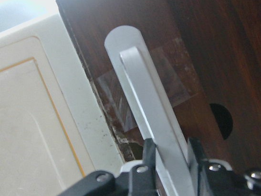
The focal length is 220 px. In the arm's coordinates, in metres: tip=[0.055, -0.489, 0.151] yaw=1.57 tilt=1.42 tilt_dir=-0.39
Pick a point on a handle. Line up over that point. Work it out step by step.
Handle: pixel (152, 115)
Spot straight below the gripper: (179, 141)
Offset right in the picture ≈ -0.023 m
Offset up in the picture ≈ 0.016 m
Picture right, in the arm's axes = (cos(yaw), sin(yaw)) = (cos(1.57), sin(1.57)) = (0.001, 1.000)
Picture up, in the arm's axes = (-sin(yaw), cos(yaw)) = (-1.000, 0.001)
Move = offset right · picture right + offset up · picture up = -0.023 · (0.001, 1.000) + 0.016 · (-1.000, 0.001) = (-0.016, -0.023) m
Target = tip + move = (0.055, -0.489) + (-0.016, -0.023) = (0.039, -0.512) m
Length of the move = √((-0.016)² + (-0.023)²) = 0.028 m
Lined up before moving (within 0.02 m)? 0.028 ≥ 0.02, so no
